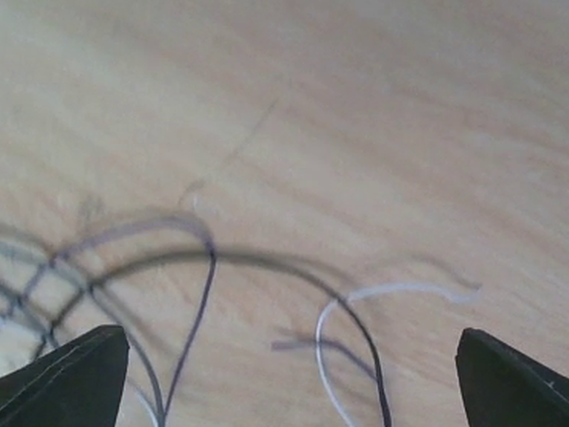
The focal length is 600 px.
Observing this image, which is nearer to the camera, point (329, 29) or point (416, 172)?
point (329, 29)

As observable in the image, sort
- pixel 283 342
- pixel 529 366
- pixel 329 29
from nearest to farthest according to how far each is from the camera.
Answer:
pixel 529 366
pixel 329 29
pixel 283 342

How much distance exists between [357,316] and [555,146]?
13.7 centimetres

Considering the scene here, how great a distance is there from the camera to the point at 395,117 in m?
0.28

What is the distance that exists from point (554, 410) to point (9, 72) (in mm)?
220

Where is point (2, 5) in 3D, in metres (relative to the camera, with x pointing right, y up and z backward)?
(-0.102, 0.075, -0.229)

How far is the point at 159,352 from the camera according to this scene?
0.884ft

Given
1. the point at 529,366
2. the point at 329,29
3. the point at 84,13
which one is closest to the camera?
the point at 529,366

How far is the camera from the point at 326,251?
0.28 metres

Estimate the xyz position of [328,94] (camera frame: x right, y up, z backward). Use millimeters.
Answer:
(20, 52, -271)

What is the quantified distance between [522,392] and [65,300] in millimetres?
201

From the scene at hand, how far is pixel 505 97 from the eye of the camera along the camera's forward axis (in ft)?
0.97

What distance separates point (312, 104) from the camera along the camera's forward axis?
270 mm

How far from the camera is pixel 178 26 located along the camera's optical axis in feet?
0.81

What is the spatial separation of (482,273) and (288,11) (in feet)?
0.54

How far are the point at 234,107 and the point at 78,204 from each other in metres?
0.08

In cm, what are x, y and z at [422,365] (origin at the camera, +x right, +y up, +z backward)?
(7.4, -8.1, -31.3)

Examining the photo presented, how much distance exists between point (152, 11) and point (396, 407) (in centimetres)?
22.5

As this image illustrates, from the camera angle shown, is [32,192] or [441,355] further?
[441,355]

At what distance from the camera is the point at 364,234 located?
28.9 centimetres

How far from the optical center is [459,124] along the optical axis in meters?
0.29

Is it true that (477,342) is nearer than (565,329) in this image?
Yes

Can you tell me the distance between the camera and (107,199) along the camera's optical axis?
0.826ft
